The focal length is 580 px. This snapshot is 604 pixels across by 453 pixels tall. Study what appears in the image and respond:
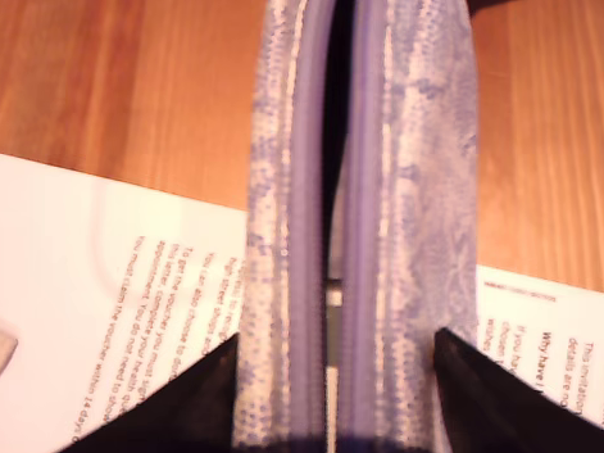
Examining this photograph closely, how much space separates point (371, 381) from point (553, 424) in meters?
0.029

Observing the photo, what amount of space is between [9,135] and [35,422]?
106 mm

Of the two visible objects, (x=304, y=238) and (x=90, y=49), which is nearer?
(x=304, y=238)

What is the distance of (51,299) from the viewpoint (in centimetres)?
20.6

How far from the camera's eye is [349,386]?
0.099 m

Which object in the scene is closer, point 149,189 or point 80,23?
point 149,189

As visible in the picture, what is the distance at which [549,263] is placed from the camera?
193mm

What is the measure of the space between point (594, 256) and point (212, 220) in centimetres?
13.1

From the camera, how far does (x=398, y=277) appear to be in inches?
4.06

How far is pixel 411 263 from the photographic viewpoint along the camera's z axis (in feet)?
0.346

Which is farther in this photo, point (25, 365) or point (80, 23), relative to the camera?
point (80, 23)

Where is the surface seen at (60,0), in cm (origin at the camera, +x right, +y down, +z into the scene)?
(-9.7, -9.1, 23.8)

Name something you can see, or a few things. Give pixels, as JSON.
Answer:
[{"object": "zipper", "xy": [334, 127]}]

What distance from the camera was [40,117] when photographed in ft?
0.739

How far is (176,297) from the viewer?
0.202m

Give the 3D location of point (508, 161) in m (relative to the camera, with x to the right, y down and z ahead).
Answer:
(0.073, -0.023, 0.203)

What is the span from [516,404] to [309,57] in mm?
71

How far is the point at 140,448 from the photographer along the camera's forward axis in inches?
3.35
